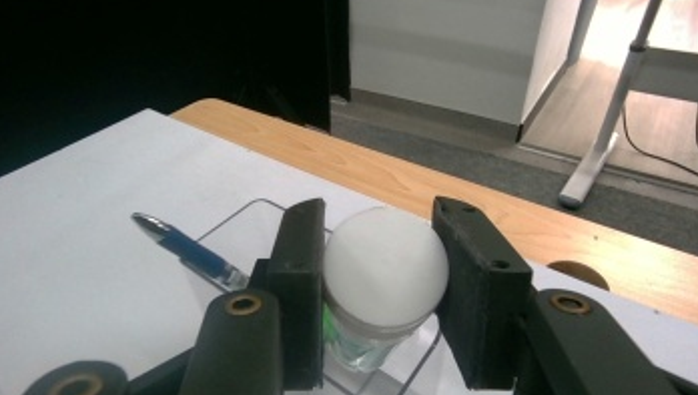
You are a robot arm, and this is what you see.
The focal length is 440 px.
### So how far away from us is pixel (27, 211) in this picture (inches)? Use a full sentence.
The camera is separated from pixel (27, 211) by 16.5 inches.

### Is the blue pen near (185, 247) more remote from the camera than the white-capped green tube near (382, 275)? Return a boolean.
True

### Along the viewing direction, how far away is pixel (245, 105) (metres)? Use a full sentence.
Relative to the camera, pixel (245, 105) sits at a depth of 1.540 metres.

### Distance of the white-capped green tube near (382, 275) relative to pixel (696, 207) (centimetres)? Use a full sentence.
A string stretched from pixel (696, 207) to the white-capped green tube near (382, 275) would measure 165.4 centimetres.

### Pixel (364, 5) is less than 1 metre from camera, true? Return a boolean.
False

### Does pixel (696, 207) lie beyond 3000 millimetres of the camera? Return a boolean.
False

